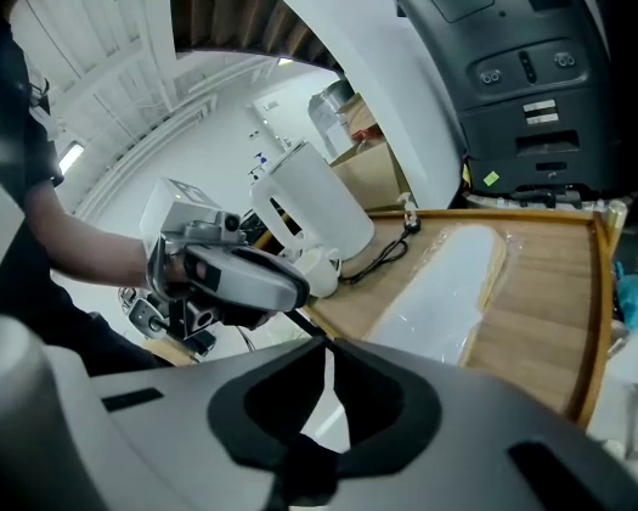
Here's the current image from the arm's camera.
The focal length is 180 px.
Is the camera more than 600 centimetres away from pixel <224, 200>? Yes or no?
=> No.
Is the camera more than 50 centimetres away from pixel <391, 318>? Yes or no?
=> No.
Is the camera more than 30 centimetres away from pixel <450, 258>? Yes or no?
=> No.
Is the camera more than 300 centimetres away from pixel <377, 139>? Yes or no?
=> No.
